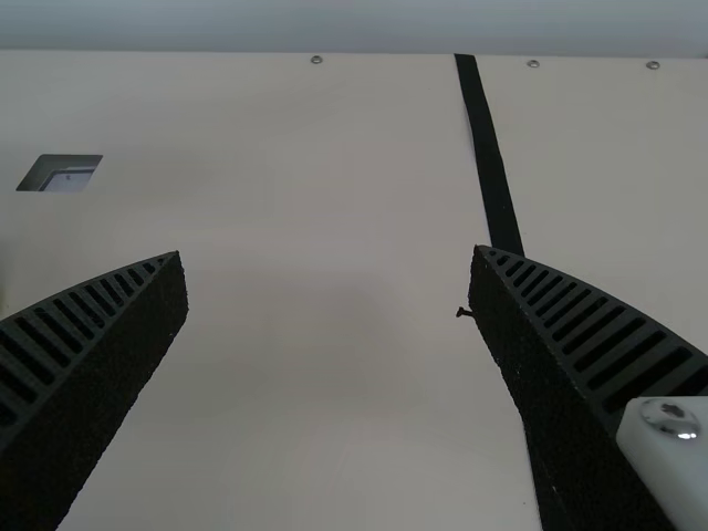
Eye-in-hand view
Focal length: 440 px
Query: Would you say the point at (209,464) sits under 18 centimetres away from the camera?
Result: no
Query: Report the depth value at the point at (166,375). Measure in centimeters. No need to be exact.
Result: 28 centimetres
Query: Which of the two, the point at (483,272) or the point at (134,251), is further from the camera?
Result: the point at (134,251)
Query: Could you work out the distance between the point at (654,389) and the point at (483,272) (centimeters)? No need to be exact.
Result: 5 centimetres
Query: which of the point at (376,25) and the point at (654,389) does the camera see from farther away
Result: the point at (376,25)
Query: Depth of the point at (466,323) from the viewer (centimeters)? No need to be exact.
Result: 30 centimetres
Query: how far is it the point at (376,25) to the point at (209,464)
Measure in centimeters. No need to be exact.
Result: 52 centimetres
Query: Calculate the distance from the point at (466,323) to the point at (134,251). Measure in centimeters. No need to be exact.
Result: 26 centimetres
